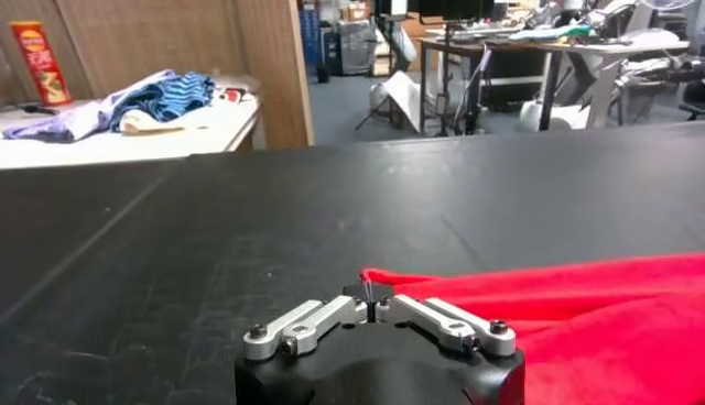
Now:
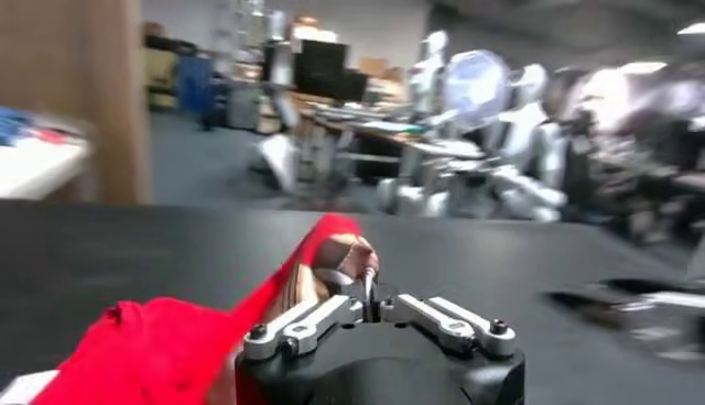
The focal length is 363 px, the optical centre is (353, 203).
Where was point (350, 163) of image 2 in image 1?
[480, 91]
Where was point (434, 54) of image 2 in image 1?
out of view
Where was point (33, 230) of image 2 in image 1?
[272, 177]
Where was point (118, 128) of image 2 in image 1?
[280, 79]
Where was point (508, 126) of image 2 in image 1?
out of view
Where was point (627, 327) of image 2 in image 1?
out of view
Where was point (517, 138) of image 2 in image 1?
out of view
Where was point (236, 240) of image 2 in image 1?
[471, 169]
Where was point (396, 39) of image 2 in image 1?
out of view
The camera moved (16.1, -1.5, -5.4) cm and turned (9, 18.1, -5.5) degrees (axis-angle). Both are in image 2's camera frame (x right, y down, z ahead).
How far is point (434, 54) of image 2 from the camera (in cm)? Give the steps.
In image 1: out of view, so can't triangulate
Estimated depth ≈ 285.8 cm
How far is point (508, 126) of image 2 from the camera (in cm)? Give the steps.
In image 1: out of view, so can't triangulate
Estimated depth ≈ 205.4 cm
